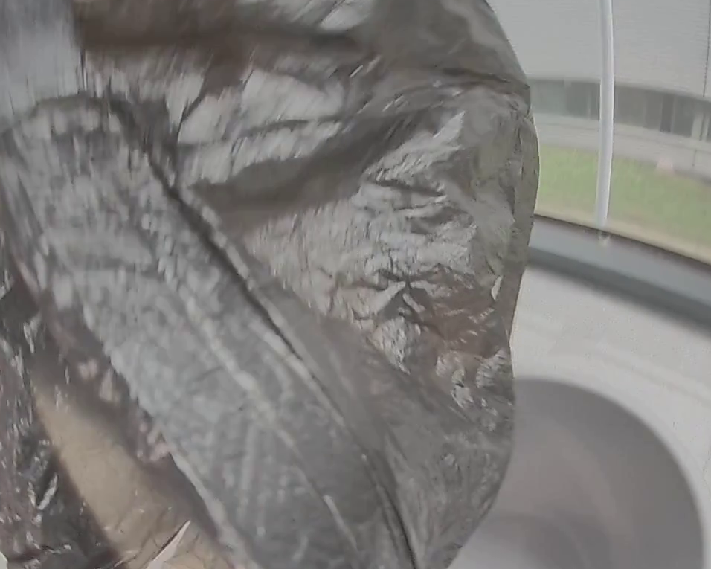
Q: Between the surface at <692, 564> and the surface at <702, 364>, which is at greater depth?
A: the surface at <702, 364>
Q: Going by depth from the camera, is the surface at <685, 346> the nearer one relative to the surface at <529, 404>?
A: no
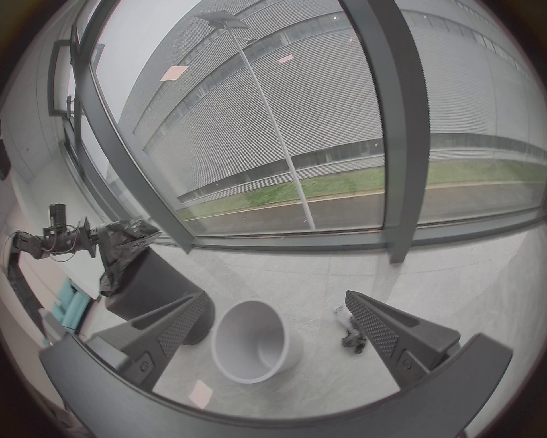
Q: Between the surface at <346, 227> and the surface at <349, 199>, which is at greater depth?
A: the surface at <346, 227>
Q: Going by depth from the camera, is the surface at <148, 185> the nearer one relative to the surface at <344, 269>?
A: no
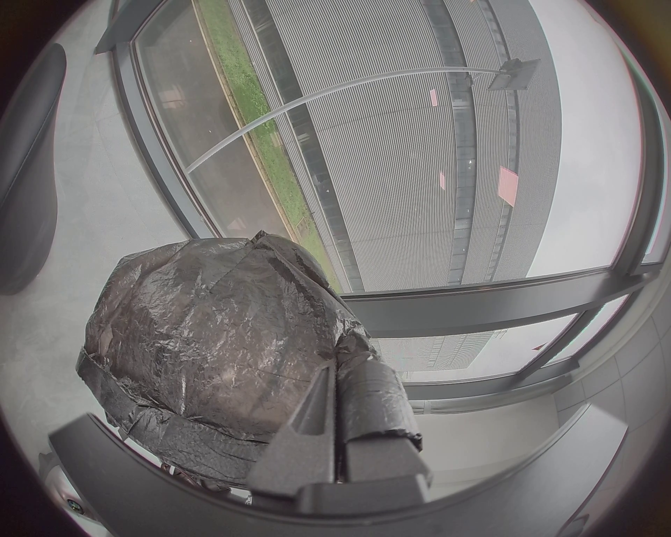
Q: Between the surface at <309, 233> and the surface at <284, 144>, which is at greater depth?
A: the surface at <309, 233>
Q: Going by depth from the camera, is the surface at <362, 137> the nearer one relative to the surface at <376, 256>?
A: yes
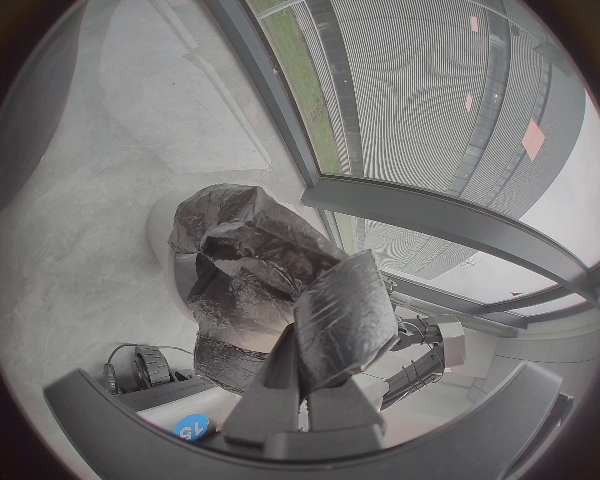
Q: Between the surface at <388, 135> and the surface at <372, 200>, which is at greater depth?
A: the surface at <372, 200>
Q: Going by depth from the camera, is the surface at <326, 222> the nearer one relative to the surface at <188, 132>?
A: no
